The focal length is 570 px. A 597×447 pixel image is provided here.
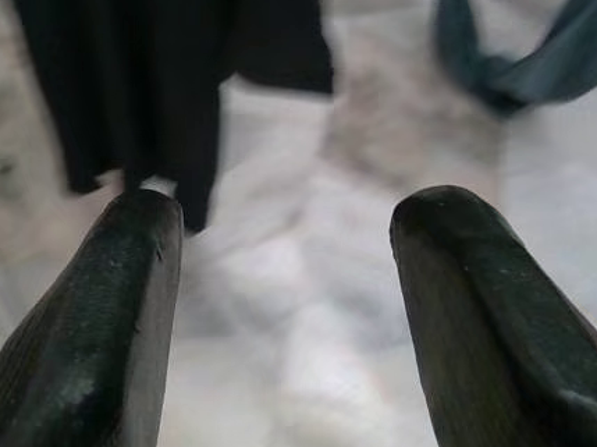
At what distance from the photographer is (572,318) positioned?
6.7 cm

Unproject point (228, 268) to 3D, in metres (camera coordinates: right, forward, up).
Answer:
(-0.107, 0.871, -0.067)

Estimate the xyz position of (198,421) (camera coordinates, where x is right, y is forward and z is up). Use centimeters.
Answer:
(-13.3, 76.2, -26.0)

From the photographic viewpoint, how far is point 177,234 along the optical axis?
9.5cm

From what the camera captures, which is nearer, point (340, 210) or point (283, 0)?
point (283, 0)

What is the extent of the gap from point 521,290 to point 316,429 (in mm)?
746

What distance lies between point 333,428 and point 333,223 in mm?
307

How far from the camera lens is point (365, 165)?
0.985 metres

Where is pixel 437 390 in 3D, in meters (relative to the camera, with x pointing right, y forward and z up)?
(0.020, 0.087, -0.024)

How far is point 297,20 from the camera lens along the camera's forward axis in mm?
434

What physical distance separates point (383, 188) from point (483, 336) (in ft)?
2.970

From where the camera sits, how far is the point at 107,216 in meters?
0.080

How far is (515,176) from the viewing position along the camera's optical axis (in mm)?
990

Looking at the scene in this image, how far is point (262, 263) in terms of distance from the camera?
0.878 m

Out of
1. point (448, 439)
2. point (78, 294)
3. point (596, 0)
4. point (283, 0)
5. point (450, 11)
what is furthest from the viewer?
point (450, 11)

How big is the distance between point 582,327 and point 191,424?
759 millimetres

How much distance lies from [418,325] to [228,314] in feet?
2.484

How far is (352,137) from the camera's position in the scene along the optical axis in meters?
1.015

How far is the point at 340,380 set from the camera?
2.638ft

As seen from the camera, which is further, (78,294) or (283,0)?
(283,0)

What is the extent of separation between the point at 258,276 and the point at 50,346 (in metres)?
0.812

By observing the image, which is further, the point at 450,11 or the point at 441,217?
the point at 450,11

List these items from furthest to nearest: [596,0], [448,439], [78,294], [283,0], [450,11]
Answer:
1. [450,11]
2. [596,0]
3. [283,0]
4. [448,439]
5. [78,294]
